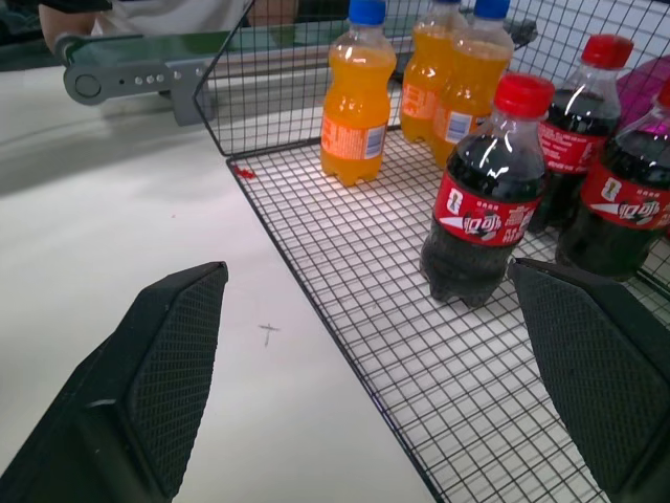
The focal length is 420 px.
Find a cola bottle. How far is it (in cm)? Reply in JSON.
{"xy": [487, 204], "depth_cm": 24.8}
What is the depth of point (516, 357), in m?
0.272
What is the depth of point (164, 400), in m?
0.067
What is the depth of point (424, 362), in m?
0.265
